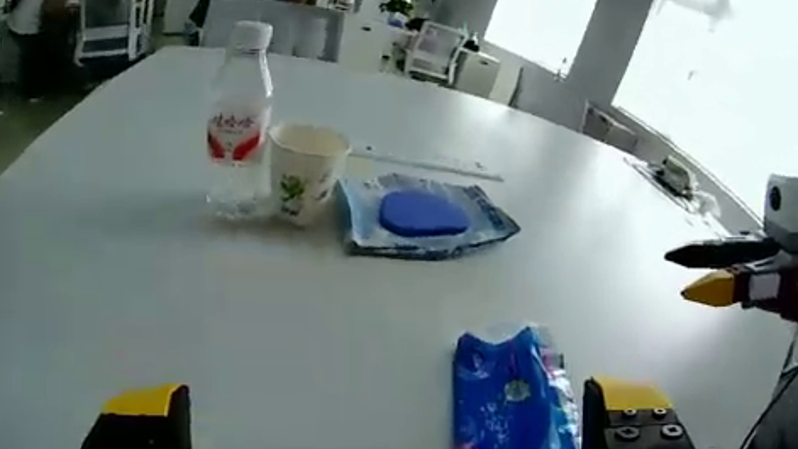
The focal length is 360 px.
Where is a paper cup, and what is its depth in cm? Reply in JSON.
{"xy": [310, 156], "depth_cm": 28.7}
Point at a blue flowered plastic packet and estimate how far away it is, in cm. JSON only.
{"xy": [517, 412], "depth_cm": 21.8}
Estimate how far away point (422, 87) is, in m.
0.986
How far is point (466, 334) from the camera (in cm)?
27.1
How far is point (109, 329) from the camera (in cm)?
18.6
